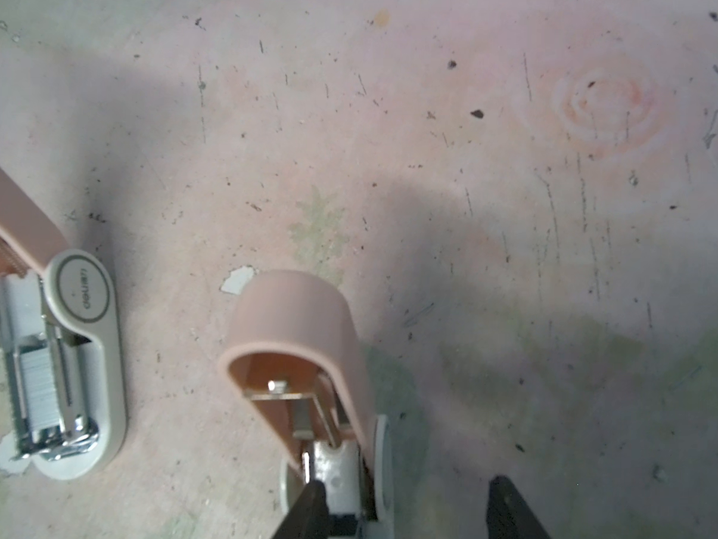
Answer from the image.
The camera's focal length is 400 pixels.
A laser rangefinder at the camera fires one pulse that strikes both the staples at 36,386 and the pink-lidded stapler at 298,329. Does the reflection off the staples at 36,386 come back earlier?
no
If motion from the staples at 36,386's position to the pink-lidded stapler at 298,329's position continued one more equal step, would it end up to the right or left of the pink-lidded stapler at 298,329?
right
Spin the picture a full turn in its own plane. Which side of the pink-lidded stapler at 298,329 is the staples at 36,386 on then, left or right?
left
